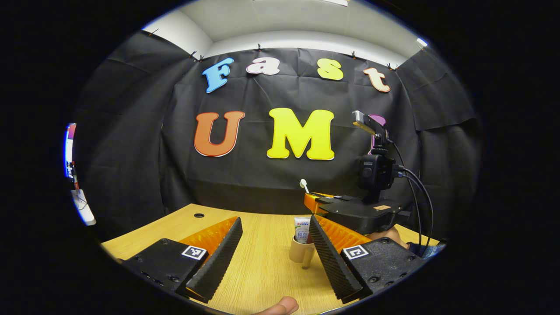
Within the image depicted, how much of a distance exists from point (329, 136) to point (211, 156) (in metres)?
0.619

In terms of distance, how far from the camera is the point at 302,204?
2.197 feet

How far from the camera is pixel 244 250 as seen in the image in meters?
0.331

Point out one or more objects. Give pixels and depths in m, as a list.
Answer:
- toothpaste [302, 229]: 0.313 m
- cup [299, 250]: 0.295 m

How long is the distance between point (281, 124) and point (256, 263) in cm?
66.6

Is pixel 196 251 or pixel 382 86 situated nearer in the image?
pixel 196 251

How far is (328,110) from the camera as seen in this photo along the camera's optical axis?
68.2cm

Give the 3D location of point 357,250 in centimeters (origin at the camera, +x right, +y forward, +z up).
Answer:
(5.2, 6.2, -6.6)

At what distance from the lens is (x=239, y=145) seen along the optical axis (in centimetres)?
68.2

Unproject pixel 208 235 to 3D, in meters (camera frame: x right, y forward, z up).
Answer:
(-0.061, 0.095, -0.072)

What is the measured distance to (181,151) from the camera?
2.071ft

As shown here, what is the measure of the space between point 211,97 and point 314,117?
625 millimetres

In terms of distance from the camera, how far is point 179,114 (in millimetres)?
627

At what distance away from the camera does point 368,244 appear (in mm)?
66

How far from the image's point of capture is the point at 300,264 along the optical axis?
28.3 cm

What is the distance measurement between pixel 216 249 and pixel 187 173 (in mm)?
730

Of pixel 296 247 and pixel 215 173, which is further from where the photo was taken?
pixel 215 173
